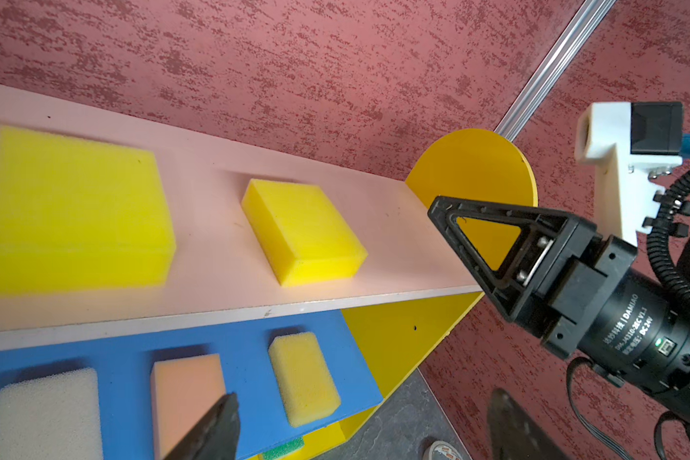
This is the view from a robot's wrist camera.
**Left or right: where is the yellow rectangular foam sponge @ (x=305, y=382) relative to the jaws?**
Should be left.

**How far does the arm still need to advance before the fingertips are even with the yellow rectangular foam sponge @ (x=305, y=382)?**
About 25.4 cm, forward only.

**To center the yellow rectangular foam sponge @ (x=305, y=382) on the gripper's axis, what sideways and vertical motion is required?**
Move 7.5 cm left and 30.4 cm down.

